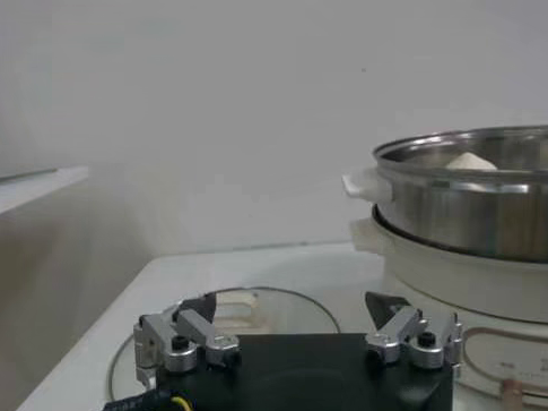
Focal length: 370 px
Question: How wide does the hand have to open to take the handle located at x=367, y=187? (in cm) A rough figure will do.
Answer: Close to 5 cm.

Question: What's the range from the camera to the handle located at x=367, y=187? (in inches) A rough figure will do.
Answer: Roughly 15 in from the viewpoint.

